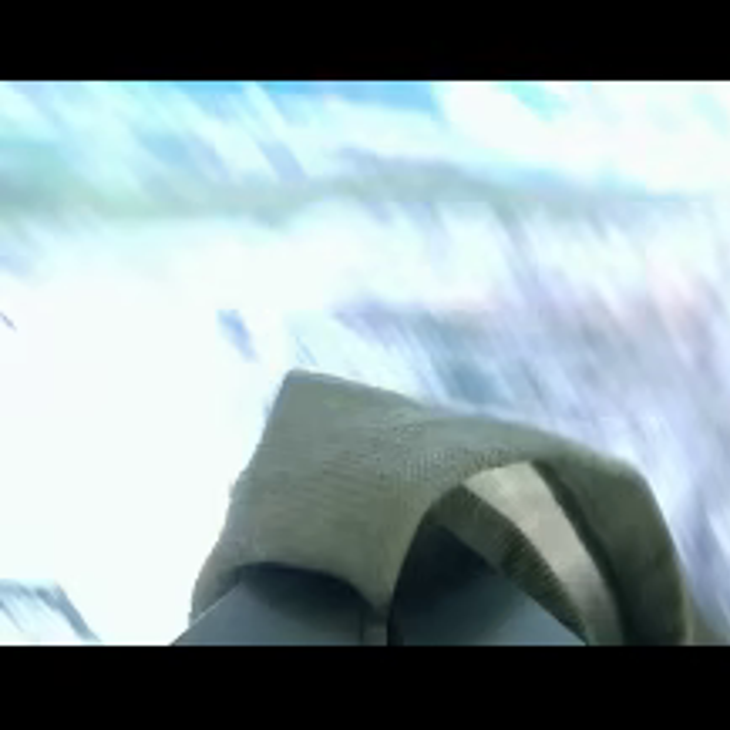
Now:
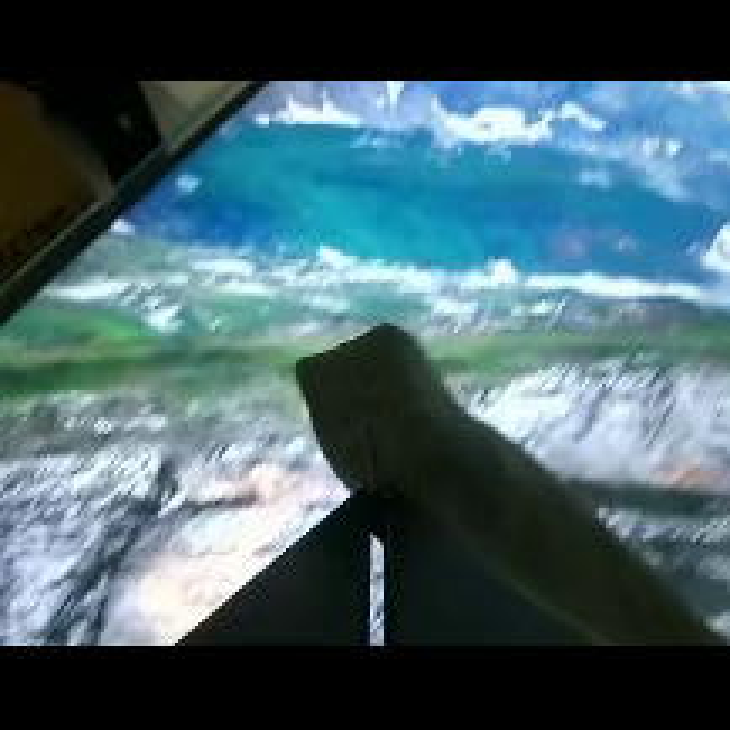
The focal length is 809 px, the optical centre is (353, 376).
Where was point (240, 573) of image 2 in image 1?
[9, 390]
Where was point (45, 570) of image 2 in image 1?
out of view
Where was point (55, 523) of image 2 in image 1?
out of view
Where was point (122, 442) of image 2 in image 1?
out of view
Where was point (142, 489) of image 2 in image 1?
out of view
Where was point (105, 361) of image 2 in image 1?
out of view
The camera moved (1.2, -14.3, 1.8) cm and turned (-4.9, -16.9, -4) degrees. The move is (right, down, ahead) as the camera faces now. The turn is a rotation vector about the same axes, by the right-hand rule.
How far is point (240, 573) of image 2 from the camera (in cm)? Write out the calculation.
In image 1: (9, 390)
Lens distortion: small
With the camera's turn undone = (9, 390) rotated by (4.9, 16.9, 4) degrees = (268, 307)
Shift in y = 307 − 573 = -266 px
Pixels from centre = 307 − 376 = -69 px
Depth = (focal length × move down − pixels from centre × move ahead) ÷ shift = (809 × (-14.3) − (-69) × 1.8) ÷ (-266) = (-11568.7 − (-124.2)) ÷ (-266) = -11444.5 ÷ (-266) = 43.0 cm
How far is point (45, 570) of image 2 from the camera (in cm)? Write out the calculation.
In image 1: out of view, so can't triangulate
Depth by eye ≈ 43.6 cm
